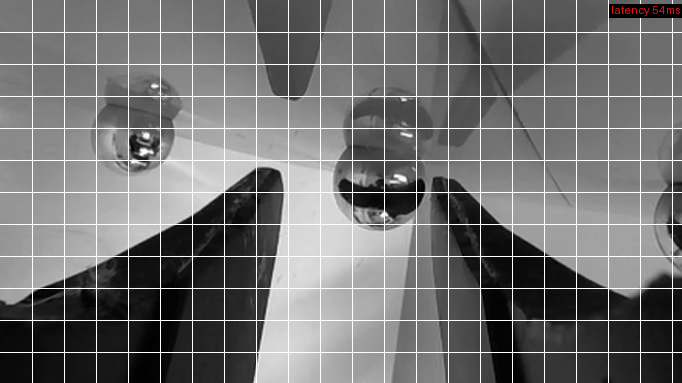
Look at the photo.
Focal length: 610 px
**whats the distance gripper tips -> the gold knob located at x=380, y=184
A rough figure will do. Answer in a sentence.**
Measured at the fingertips, my distance to the gold knob located at x=380, y=184 is 15 mm.

